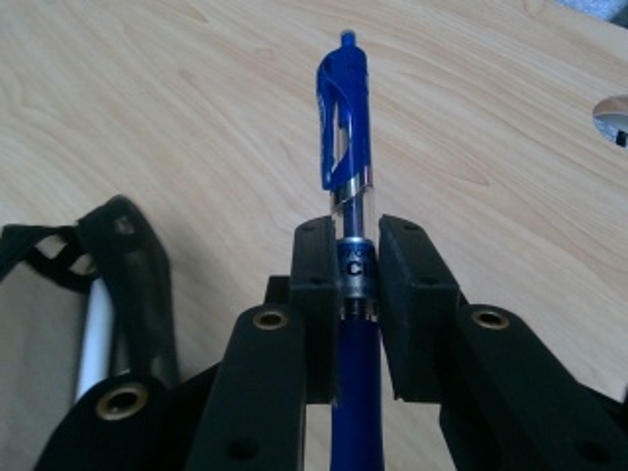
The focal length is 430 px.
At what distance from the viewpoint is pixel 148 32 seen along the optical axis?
0.369 m

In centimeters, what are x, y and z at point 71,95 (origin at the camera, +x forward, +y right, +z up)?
(33.6, -19.2, 11.1)

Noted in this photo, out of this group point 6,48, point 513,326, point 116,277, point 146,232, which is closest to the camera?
point 513,326

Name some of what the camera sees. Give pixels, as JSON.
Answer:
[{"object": "blue pen", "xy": [346, 148]}]

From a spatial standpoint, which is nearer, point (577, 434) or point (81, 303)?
point (577, 434)

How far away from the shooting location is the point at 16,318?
0.655ft

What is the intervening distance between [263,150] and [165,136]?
2.94 inches

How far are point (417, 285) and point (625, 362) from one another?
0.191 metres

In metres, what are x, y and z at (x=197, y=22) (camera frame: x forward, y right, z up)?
(0.370, -0.102, 0.186)

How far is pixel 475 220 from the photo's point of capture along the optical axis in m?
0.248

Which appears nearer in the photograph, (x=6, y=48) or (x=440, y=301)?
(x=440, y=301)

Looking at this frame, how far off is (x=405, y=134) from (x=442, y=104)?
0.038m

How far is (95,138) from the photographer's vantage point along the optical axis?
1.014 feet

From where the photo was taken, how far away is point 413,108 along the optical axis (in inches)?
11.66

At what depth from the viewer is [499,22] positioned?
1.098 ft

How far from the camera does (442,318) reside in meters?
0.074

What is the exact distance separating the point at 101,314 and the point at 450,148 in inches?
9.07

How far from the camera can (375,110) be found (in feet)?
0.979
